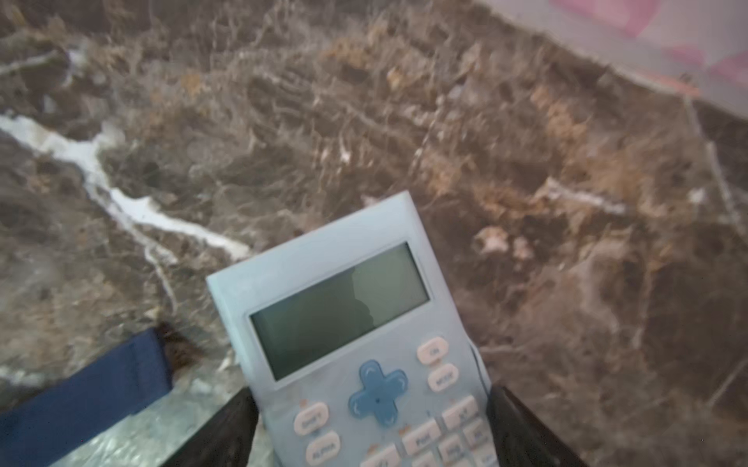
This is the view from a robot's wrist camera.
> In this picture, the calculator at 339,307 is left of the gripper or right? Answer in a sentence.
The side of the gripper that the calculator at 339,307 is on is the left.
> What's the approach distance from the fingertips to the calculator at 339,307? Answer in a sentence.
The approach depth from the fingertips to the calculator at 339,307 is about 1.0 centimeters.
